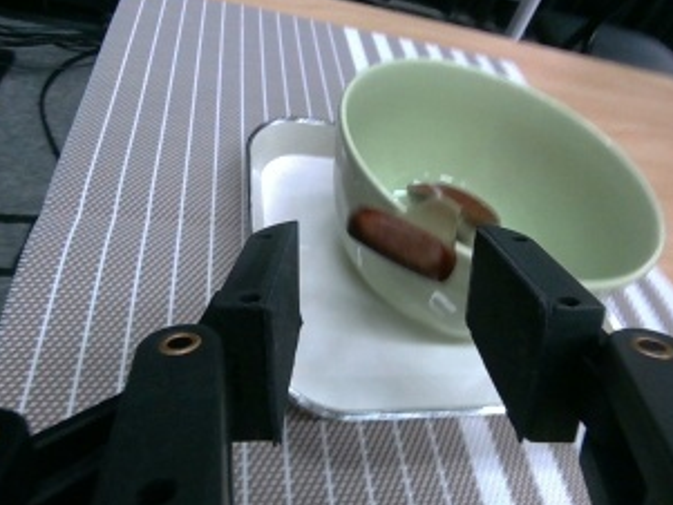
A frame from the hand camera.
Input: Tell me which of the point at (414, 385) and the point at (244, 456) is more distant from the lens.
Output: the point at (414, 385)
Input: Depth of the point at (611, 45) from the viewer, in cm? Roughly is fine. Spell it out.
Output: one hundred five centimetres
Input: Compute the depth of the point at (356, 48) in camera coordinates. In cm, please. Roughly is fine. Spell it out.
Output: thirty-five centimetres
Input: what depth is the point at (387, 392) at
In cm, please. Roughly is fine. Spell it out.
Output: seventeen centimetres
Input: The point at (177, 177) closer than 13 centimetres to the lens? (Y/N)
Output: N
